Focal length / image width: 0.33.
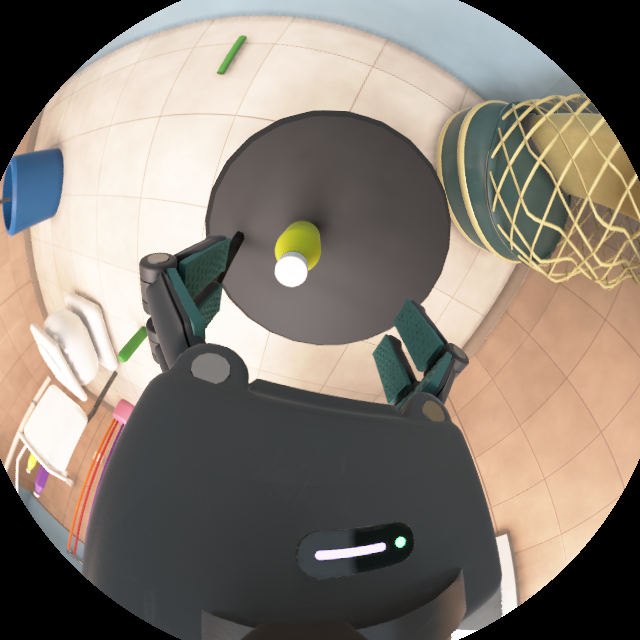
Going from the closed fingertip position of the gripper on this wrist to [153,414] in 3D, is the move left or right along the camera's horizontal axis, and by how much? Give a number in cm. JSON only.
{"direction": "left", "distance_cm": 2.0}

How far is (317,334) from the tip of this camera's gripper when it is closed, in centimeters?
29.4

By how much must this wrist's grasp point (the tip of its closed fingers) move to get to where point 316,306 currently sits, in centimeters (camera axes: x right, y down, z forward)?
(-0.1, -1.4, 25.6)

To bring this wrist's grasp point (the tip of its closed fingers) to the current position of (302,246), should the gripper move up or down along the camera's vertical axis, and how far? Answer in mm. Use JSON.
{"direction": "up", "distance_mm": 64}

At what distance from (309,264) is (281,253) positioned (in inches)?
1.23

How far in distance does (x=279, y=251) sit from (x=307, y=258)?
0.112ft

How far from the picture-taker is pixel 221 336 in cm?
82.2

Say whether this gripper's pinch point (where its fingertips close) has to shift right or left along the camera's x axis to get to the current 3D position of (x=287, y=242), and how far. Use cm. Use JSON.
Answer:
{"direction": "left", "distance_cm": 2.9}

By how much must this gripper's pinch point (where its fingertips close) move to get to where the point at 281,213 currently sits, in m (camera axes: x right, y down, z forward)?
(-0.054, -0.154, 0.163)

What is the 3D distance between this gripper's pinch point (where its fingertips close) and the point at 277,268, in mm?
69

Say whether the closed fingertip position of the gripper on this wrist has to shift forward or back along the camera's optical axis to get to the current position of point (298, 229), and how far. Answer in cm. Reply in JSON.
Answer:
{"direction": "forward", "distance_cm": 9.6}

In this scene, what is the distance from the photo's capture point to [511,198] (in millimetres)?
319

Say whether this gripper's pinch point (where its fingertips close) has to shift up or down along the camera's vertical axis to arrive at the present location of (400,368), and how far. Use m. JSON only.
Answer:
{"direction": "down", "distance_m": 0.039}

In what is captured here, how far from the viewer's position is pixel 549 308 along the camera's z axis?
45.3 cm

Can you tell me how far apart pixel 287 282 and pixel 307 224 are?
129mm

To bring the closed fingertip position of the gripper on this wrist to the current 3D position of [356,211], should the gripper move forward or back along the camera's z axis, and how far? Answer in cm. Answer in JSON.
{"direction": "forward", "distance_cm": 16.3}

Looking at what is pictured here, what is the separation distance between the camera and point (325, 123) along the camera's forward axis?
0.212 m

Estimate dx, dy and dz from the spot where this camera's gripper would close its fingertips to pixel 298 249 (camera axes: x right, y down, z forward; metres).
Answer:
(-0.016, -0.059, 0.070)

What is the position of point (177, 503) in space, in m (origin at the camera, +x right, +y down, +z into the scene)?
(-0.018, 0.023, 0.015)

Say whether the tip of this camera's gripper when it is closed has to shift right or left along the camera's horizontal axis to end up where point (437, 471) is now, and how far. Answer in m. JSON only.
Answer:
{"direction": "right", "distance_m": 0.030}
